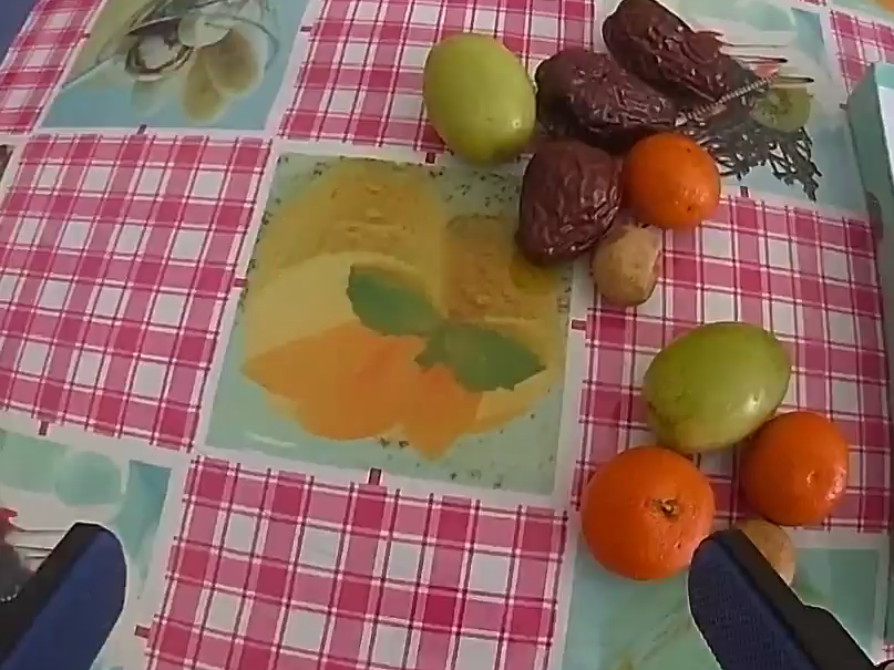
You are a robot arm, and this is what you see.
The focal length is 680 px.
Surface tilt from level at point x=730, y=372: 3°
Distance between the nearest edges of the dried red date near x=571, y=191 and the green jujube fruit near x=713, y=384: 0.043 metres
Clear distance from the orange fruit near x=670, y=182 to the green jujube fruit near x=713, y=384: 0.041 metres
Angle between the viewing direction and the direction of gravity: 20°
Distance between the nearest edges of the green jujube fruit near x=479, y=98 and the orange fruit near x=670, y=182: 0.033 metres
